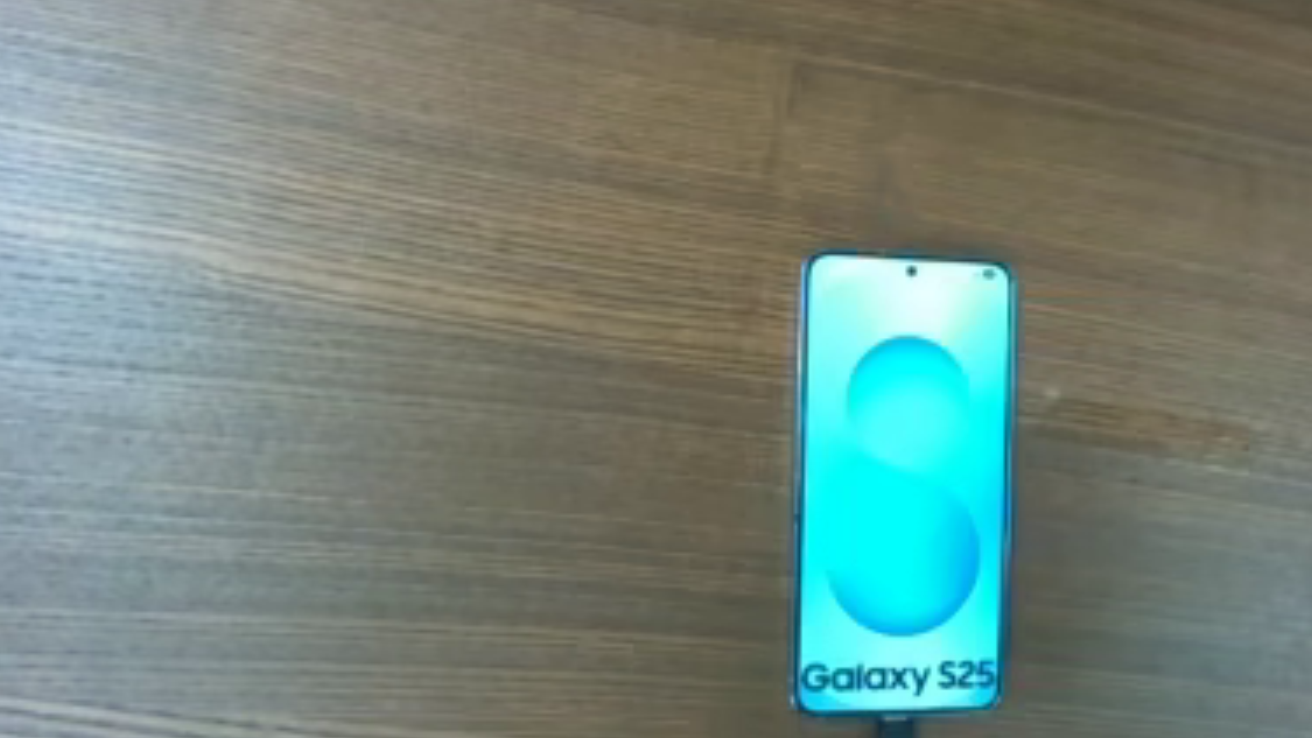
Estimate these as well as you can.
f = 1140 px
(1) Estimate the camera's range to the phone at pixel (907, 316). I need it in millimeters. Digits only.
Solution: 357
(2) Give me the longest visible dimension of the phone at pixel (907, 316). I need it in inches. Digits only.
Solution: 5.7
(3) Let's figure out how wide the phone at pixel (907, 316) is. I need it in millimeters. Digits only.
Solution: 69
